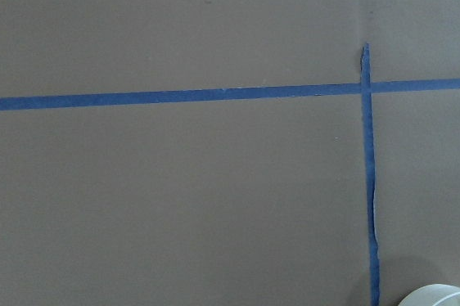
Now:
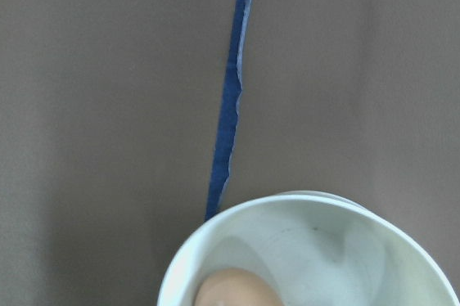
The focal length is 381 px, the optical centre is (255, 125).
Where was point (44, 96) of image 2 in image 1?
[193, 286]
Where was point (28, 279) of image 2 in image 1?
out of view
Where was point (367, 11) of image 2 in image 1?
[402, 203]
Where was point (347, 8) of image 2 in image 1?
[391, 203]
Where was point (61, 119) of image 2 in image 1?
[208, 301]
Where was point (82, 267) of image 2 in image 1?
out of view
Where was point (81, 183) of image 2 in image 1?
out of view
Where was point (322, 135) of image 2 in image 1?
[385, 276]
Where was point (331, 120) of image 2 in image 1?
[390, 267]
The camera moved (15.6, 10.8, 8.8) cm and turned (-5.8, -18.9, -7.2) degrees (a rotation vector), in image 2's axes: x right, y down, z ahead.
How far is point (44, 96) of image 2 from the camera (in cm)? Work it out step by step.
Same point in image 1: (193, 286)
Lens distortion: small
With the camera's turn undone = (193, 286) rotated by (5.8, 18.9, 7.2) degrees = (303, 240)
Shift in x = 303 - 44 = 259 px
Pixels from centre = 303 - 255 = 48 px
Depth = (focal length * move right - pixels from centre * move ahead) / shift = (381 * 15.6 - 48 * 8.8) / 259 = (5943.6 - 422.4) / 259 = 5521.2 / 259 = 21.3 cm
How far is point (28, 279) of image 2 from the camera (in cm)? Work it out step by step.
Same point in image 1: out of view, so can't triangulate
Estimated depth ≈ 23.1 cm
